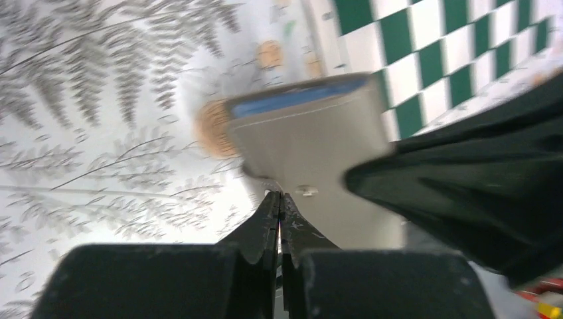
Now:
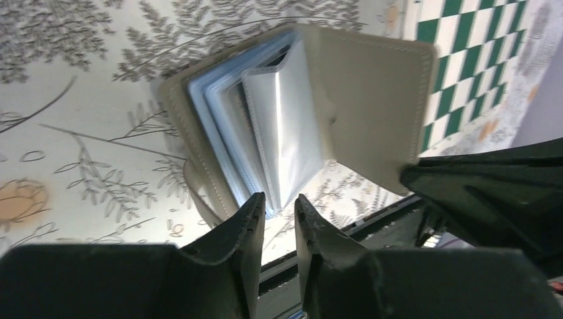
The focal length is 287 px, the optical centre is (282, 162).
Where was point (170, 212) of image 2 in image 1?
[51, 243]
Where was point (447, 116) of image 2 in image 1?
[443, 82]
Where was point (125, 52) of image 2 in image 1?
out of view
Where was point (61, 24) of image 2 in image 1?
out of view
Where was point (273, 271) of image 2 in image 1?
hidden
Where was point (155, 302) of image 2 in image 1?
on the gripper
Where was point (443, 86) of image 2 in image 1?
[417, 47]
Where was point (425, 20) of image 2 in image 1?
out of view
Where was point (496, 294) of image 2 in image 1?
on the gripper
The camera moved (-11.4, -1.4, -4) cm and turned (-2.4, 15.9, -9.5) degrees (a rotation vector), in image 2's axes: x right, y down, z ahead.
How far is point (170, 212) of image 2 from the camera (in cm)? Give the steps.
In image 1: (51, 243)
Lens distortion: small
With the camera's turn undone = (51, 243) rotated by (2.4, -15.9, 9.5) degrees = (-135, 196)
Disparity in x = -135 − 170 = -305 px
Pixels from centre = -135 − 282 = -417 px
Depth = (focal length × move right − pixels from centre × move ahead) ÷ disparity = (287 × (-11.4) − (-417) × (-4)) ÷ (-305) = (-3271.8 − 1668) ÷ (-305) = -4939.8 ÷ (-305) = 16.2 cm
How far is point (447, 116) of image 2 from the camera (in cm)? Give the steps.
In image 1: (443, 82)
Lens distortion: small
With the camera's turn undone = (443, 82) rotated by (2.4, -15.9, 9.5) degrees = (362, 97)
Disparity in x = 362 − 447 = -85 px
Pixels from centre = 362 − 282 = 80 px
Depth = (focal length × move right − pixels from centre × move ahead) ÷ disparity = (287 × (-11.4) − 80 × (-4)) ÷ (-85) = (-3271.8 − (-320)) ÷ (-85) = -2951.8 ÷ (-85) = 34.7 cm
